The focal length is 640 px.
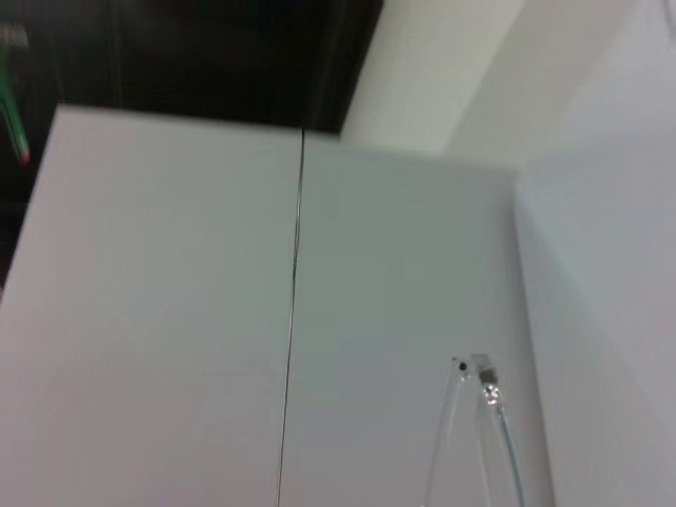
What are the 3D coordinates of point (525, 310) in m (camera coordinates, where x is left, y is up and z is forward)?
(-0.304, -0.092, 1.084)

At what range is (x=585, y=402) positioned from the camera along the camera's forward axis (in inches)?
33.93

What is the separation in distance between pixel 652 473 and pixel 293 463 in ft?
1.467

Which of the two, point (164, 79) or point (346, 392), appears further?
point (164, 79)

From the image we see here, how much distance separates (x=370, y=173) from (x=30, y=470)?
0.713 m

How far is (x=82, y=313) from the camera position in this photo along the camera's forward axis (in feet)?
3.052

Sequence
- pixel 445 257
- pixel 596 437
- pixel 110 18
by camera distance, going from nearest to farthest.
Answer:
pixel 596 437
pixel 445 257
pixel 110 18

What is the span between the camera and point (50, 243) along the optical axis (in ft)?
3.197

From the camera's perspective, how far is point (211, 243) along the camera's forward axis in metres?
1.032

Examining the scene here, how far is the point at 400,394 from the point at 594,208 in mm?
393

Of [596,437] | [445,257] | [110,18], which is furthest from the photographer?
[110,18]

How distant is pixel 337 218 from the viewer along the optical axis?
1110mm

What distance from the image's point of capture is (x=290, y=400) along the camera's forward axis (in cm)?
92.6

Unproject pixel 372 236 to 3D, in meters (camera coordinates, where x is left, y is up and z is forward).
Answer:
(-0.047, 0.033, 1.105)

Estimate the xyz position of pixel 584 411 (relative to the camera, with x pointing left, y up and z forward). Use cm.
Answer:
(-31.9, -20.9, 86.1)

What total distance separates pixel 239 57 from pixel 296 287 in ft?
6.579

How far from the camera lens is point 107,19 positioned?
259.8 cm

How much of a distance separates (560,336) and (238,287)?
1.617ft

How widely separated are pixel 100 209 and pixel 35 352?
0.815 ft

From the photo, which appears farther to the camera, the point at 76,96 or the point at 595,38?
the point at 76,96

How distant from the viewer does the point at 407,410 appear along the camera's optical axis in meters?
0.954

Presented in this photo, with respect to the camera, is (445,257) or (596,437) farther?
(445,257)

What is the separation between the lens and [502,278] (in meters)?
1.113
